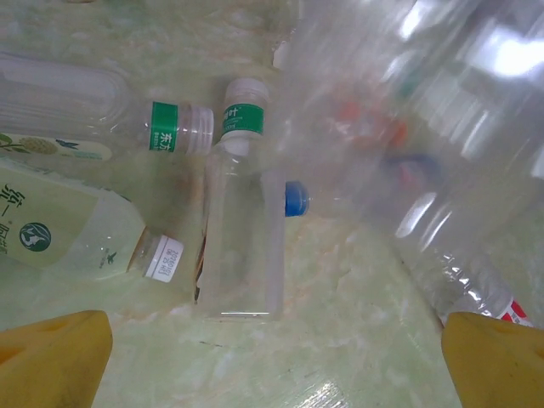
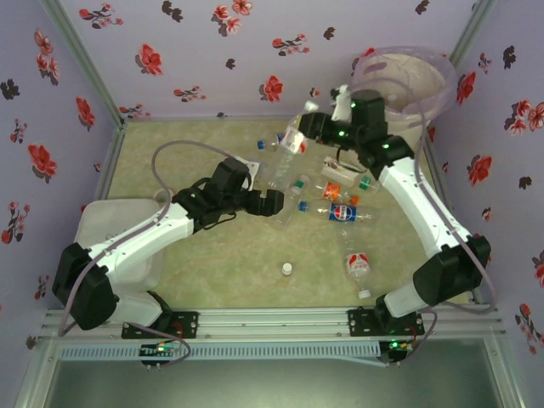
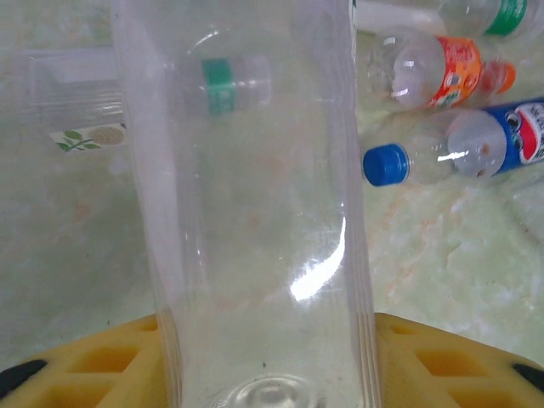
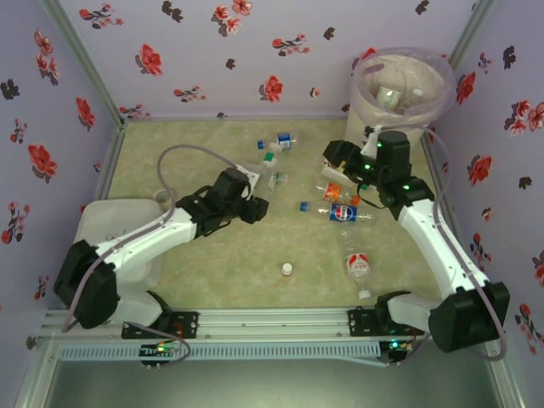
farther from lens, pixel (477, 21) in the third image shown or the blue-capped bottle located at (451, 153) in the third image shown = pixel (477, 21) in the third image shown
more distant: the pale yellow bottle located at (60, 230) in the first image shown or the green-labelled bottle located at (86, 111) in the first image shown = green-labelled bottle
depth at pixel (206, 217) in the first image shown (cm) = 24.1
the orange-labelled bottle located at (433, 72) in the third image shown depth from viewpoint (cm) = 25.1
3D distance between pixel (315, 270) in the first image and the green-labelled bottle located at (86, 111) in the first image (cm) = 22.6
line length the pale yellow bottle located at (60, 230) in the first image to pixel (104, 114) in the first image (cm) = 8.7
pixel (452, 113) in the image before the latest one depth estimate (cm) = 25.1
